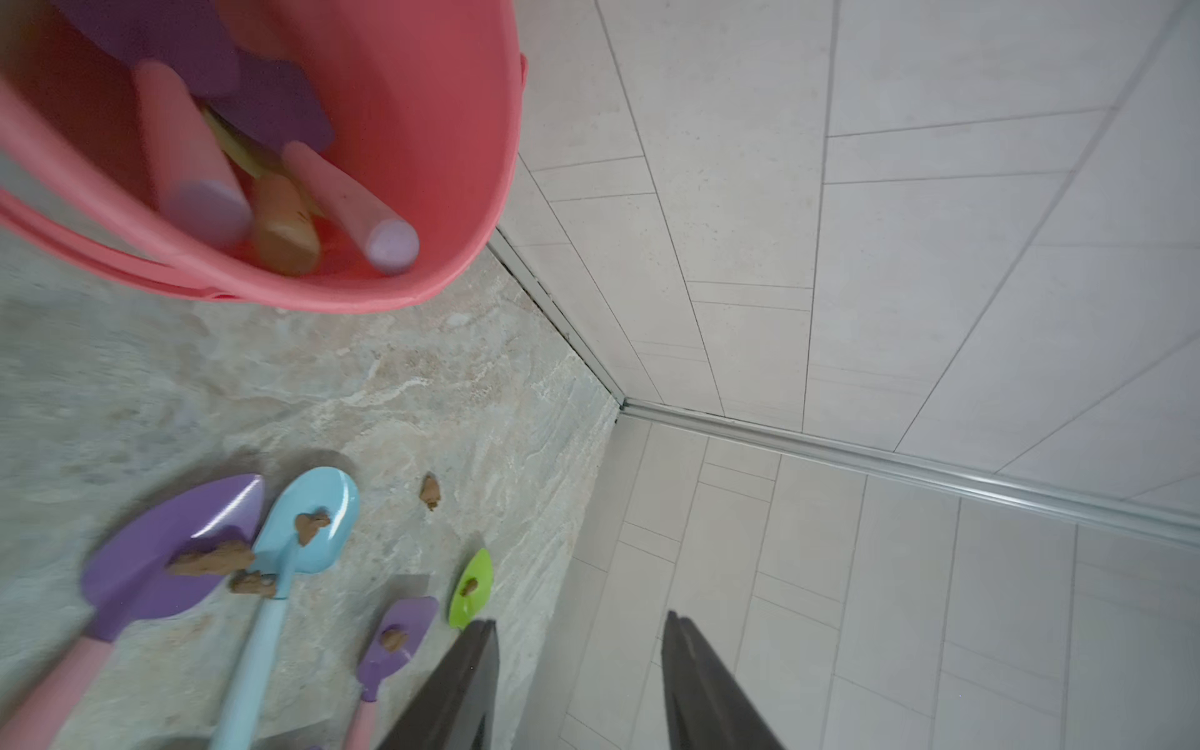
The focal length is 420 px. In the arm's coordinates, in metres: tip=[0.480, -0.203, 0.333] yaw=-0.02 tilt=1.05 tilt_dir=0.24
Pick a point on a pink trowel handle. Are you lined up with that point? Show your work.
Pink trowel handle: pixel (381, 232)
Spot straight below the gripper: (136, 422)
Error right in the image ≈ 0.053 m
Error up in the image ≈ 0.093 m
Image right, in the arm's axes = (cos(yaw), sin(yaw)) = (cos(-0.02), sin(-0.02)) = (1.000, -0.020)
Image up, in the arm's axes = (-sin(yaw), cos(yaw)) = (0.020, 1.000)
Move = error right * image right + error up * image up = 0.053 * (1.000, -0.020) + 0.093 * (0.020, 1.000) = (0.055, 0.092) m
New position = tip + move = (0.480, -0.203) + (0.055, 0.092) = (0.535, -0.111) m
Distance to move = sqrt(0.055^2 + 0.092^2) = 0.107 m
Lined up (within 0.02 m)? 0.107 >= 0.02, so no
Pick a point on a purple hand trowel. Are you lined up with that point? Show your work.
Purple hand trowel: pixel (410, 615)
Spot straight below the gripper: (136, 422)
Error right in the image ≈ 0.161 m
Error up in the image ≈ -0.244 m
Image right, in the arm's axes = (cos(yaw), sin(yaw)) = (cos(-0.02), sin(-0.02)) = (1.000, -0.020)
Image up, in the arm's axes = (-sin(yaw), cos(yaw)) = (0.020, 1.000)
Move = error right * image right + error up * image up = 0.161 * (1.000, -0.020) + (-0.244) * (0.020, 1.000) = (0.156, -0.247) m
New position = tip + move = (0.480, -0.203) + (0.156, -0.247) = (0.636, -0.450) m
Distance to move = sqrt(0.156^2 + (-0.247)^2) = 0.292 m
Lined up (within 0.02 m)? 0.292 >= 0.02, so no
